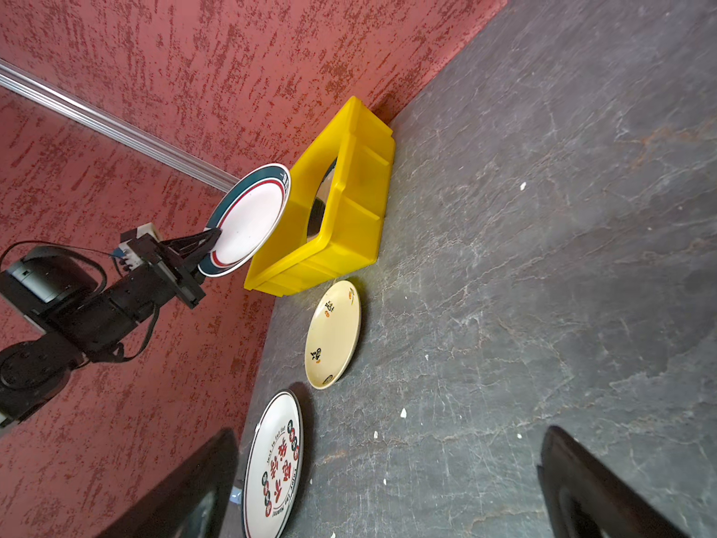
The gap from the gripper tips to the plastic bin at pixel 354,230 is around 36.0 cm.
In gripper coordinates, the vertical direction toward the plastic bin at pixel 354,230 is down.
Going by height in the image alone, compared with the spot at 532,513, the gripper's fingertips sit higher.
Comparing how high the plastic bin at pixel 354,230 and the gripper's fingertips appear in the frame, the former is higher.
